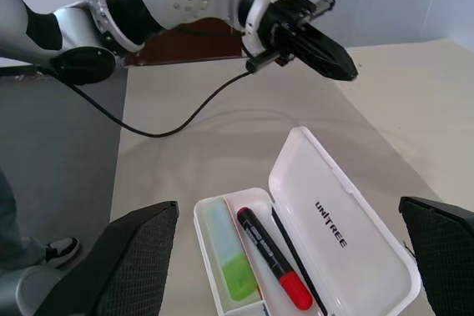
From the camera, how far is the case, in centimeters? Round it.

24 cm.

Could you tell me the width of the green highlighter, in centimeters? Round it.

3 cm.

What is the depth value of the red marker, in centimeters? Round it.

30 cm.

camera to the green highlighter distance pls
I need it in centimeters. Round it.

30 cm.

